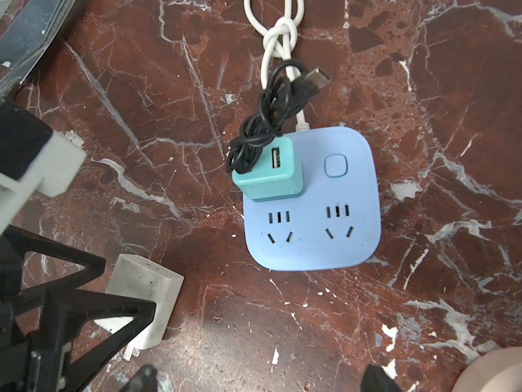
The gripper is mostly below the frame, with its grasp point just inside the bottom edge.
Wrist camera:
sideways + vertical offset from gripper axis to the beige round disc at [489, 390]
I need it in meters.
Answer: The sideways and vertical offset from the gripper's axis to the beige round disc at [489, 390] is 0.134 meters right and 0.074 meters down.
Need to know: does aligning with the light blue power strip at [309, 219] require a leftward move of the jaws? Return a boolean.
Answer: false
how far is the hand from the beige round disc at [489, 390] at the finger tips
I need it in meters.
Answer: Estimated at 0.160 meters.
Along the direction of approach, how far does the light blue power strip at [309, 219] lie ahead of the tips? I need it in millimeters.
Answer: The light blue power strip at [309, 219] is 124 millimeters ahead.
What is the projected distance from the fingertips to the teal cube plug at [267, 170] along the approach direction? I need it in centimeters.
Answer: 10.6 centimeters more.
